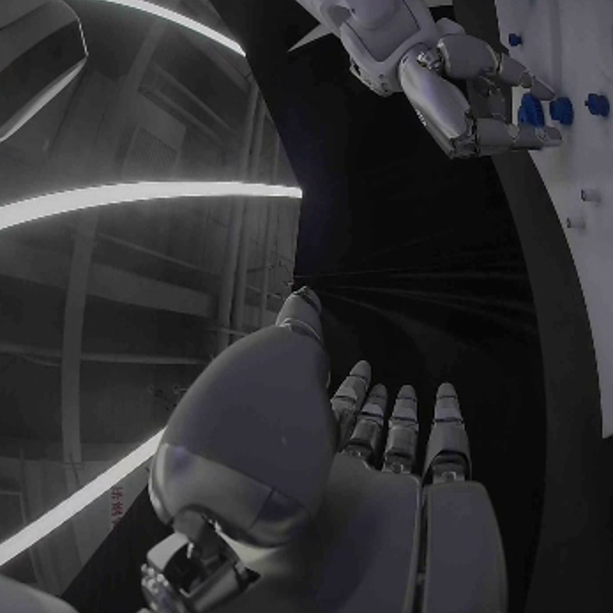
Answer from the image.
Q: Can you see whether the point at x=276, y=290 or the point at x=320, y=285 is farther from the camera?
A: The point at x=276, y=290.
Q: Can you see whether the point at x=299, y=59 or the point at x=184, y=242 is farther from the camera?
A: The point at x=184, y=242.
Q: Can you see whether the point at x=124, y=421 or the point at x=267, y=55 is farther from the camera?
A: The point at x=124, y=421.
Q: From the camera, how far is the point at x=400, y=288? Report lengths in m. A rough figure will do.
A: 1.1 metres.
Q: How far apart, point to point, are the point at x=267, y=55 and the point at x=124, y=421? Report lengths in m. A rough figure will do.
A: 2.6 metres.
